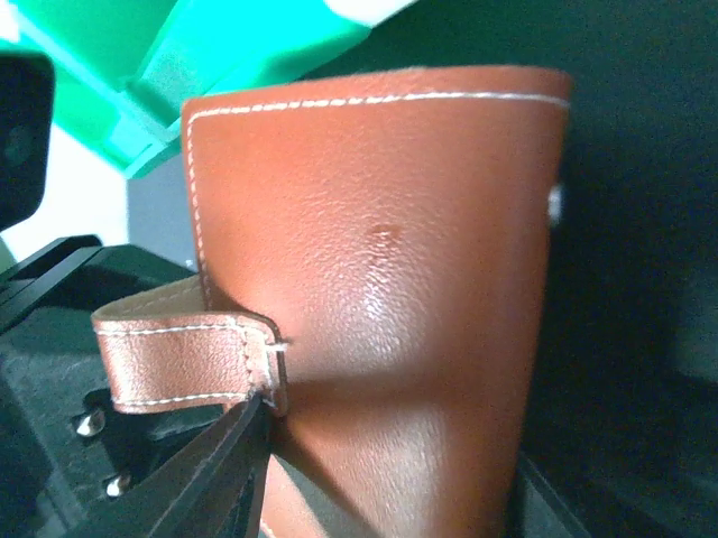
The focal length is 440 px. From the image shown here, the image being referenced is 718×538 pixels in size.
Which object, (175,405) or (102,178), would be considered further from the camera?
(102,178)

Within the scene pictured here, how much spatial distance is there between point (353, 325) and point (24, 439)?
0.088 metres

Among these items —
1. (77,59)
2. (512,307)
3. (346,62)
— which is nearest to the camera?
(512,307)

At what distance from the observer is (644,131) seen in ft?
0.215

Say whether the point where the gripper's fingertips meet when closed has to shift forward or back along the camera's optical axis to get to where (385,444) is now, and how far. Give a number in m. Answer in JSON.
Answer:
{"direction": "back", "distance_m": 0.023}

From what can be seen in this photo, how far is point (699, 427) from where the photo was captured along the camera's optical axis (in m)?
0.064

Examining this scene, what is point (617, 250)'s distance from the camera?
0.071 meters

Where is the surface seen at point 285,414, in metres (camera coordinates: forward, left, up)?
(0.084, 0.013, -0.027)

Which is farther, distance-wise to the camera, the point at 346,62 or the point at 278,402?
the point at 346,62

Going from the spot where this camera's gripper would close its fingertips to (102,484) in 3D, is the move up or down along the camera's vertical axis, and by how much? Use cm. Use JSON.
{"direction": "down", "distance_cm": 2.3}

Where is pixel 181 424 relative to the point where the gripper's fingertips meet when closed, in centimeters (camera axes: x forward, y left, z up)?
(3.6, 5.5, -1.3)

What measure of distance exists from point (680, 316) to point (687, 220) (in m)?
0.014

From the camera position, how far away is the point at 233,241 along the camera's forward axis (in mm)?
80

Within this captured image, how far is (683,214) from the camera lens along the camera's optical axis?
6.2 centimetres

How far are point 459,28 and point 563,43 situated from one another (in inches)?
1.01

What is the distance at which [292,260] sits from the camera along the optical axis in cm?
7.3

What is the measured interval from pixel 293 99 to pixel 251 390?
57 mm

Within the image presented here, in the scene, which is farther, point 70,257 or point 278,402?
point 70,257

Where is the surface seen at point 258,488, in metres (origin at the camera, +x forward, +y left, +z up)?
(0.088, 0.019, -0.044)

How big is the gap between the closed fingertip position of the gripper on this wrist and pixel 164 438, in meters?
0.070

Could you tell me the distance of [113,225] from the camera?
0.541 m

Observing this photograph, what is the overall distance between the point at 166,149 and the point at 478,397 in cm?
17.6

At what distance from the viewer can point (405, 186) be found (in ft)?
0.200

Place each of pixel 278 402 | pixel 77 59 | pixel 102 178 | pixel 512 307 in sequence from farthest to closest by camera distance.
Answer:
1. pixel 102 178
2. pixel 77 59
3. pixel 278 402
4. pixel 512 307

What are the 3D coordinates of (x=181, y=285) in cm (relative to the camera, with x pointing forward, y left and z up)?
(10.2, 4.0, -0.3)

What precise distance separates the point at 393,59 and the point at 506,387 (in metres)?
0.085

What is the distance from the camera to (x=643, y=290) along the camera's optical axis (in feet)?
0.223
